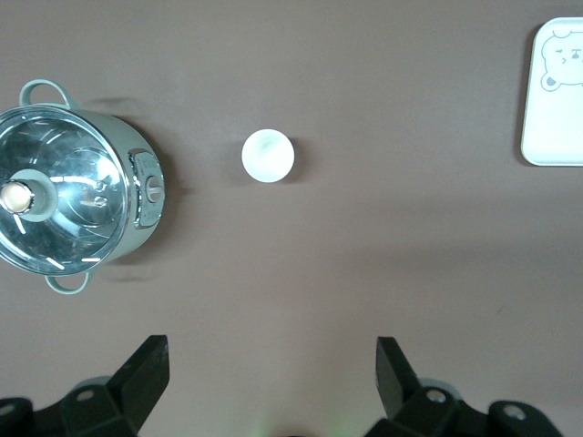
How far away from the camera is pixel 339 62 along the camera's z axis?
0.57 m

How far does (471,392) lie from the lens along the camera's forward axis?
64.9 centimetres

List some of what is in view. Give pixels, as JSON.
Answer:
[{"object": "glass-lidded pot", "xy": [73, 191]}]

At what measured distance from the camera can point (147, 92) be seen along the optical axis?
1.945 ft

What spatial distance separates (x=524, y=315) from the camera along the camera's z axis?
2.031ft

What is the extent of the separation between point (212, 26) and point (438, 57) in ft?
1.20

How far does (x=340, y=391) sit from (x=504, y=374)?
30.1 centimetres

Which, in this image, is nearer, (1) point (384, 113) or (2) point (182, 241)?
(1) point (384, 113)

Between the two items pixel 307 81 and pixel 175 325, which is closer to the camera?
pixel 307 81

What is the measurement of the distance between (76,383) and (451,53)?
91.2 centimetres

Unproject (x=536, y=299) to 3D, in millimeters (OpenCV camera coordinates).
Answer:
(425, 136, 613)

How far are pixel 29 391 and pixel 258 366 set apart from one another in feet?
1.54

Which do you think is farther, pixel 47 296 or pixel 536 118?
pixel 47 296

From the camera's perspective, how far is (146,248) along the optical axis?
2.097ft

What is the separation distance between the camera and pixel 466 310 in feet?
2.05

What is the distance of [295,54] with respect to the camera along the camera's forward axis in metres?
0.57

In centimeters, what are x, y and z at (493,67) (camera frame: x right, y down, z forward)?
(31.6, -24.6, 55.6)

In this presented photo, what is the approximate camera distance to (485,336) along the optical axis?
0.63 meters
